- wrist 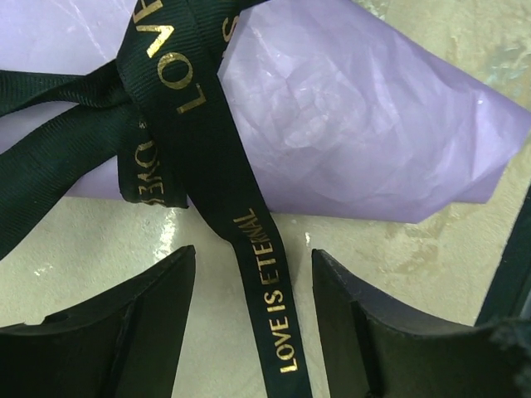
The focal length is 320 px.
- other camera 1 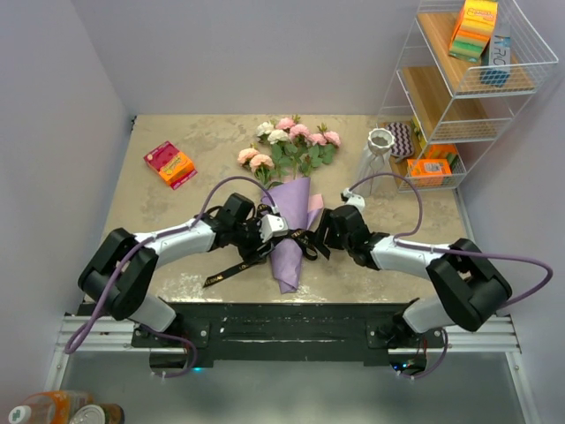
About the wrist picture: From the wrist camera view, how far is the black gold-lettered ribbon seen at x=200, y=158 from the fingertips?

5.8cm

